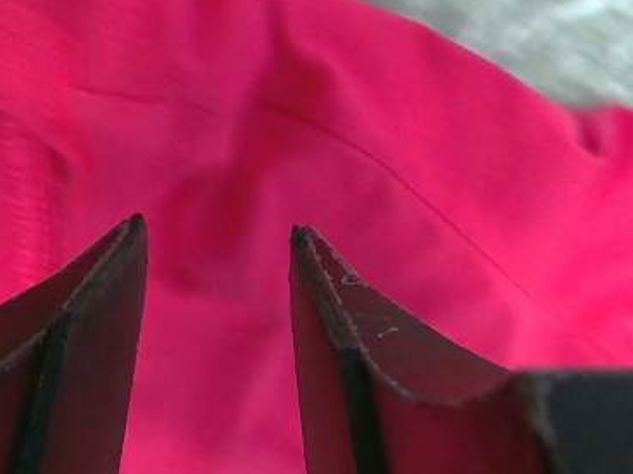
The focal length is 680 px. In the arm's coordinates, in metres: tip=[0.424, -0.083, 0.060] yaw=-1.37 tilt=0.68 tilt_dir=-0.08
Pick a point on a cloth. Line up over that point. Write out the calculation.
Cloth: at (130, 66)
Where the gripper would land: (193, 189)
Gap right in the picture ~ -0.017 m
Gap up in the picture ~ 0.034 m
Picture right, in the arm's axes = (cos(yaw), sin(yaw)) = (cos(-1.37), sin(-1.37)) = (0.199, -0.980)
Picture up, in the arm's axes = (-sin(yaw), cos(yaw)) = (0.980, 0.199)
Move = gap right * picture right + gap up * picture up = -0.017 * (0.199, -0.980) + 0.034 * (0.980, 0.199) = (0.030, 0.023) m
Goal = tip + move = (0.424, -0.083) + (0.030, 0.023) = (0.454, -0.060) m
Length of the move = sqrt(0.030**2 + 0.023**2) = 0.038 m
Already lined up (within 0.02 m)? 0.038 >= 0.02, so no
